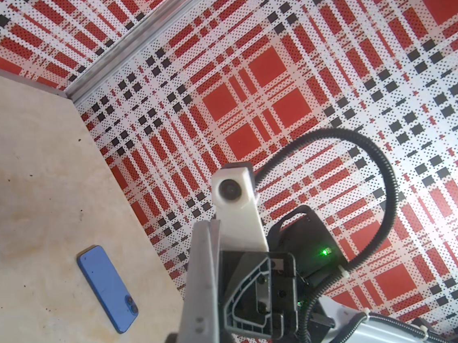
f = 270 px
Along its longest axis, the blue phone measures 14.6 centimeters.
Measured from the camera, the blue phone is 48.8 centimeters away.
